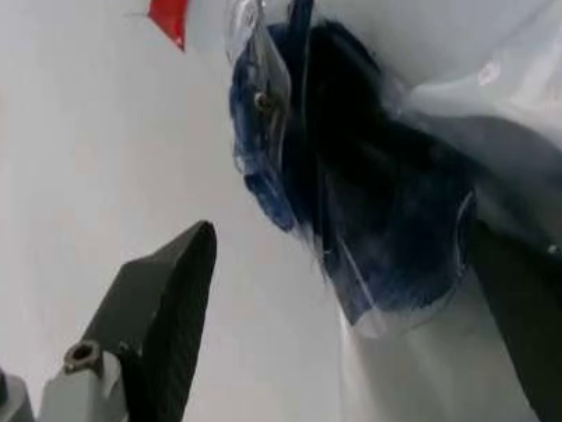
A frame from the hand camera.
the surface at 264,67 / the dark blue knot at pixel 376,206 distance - 48 mm
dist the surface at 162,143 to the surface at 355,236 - 129 mm
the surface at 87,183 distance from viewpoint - 299 mm
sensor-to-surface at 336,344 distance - 187 mm
